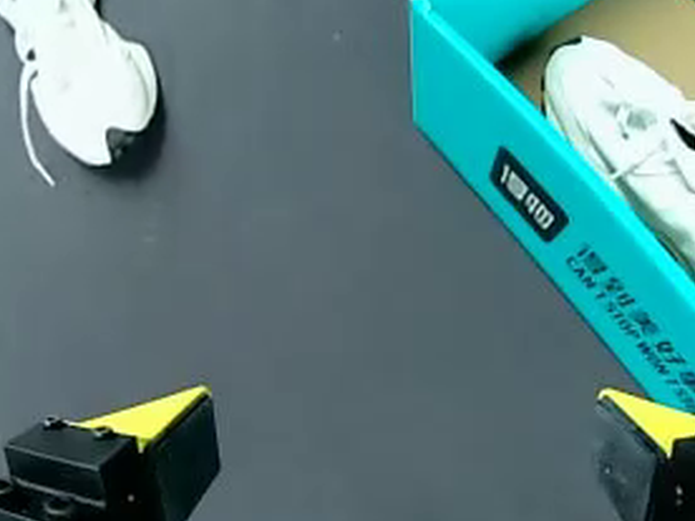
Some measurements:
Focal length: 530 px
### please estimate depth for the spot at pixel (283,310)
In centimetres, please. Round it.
about 37 cm

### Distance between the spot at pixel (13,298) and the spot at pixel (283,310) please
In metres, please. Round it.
about 0.25 m

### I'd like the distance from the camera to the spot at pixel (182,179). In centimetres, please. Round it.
about 40 cm

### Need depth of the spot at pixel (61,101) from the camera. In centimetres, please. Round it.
about 36 cm

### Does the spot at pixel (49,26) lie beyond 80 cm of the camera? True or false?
false

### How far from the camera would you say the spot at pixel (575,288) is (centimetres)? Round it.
about 31 cm

